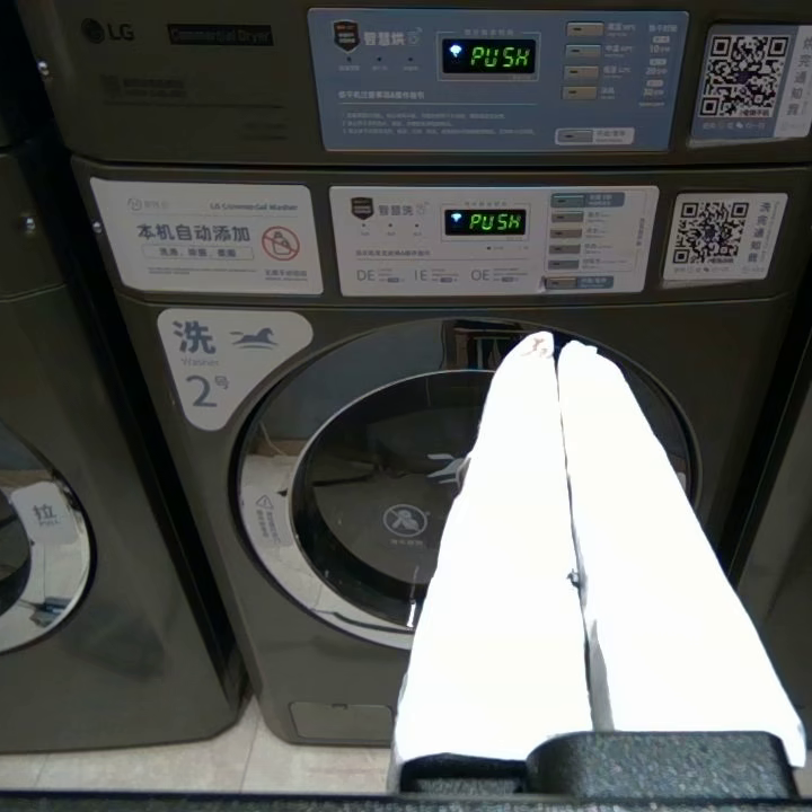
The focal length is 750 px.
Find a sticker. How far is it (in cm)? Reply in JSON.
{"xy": [209, 238], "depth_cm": 64.4}
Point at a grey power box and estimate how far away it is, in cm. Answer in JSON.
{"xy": [194, 80], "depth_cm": 55.7}
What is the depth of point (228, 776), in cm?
119.9
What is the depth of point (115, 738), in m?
1.195
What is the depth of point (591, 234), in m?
0.656
